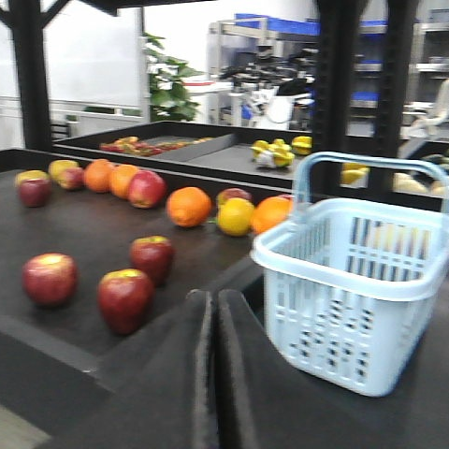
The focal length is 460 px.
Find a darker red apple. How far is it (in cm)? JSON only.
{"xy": [125, 290], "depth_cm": 60.6}
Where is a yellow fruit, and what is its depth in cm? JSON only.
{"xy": [233, 219], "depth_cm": 94.9}
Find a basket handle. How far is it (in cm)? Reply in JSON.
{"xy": [433, 170], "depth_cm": 50.9}
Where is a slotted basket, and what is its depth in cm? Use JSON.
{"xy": [358, 281], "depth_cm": 44.8}
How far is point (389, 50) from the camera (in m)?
0.903
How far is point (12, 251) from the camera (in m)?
0.913
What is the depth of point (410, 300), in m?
0.438
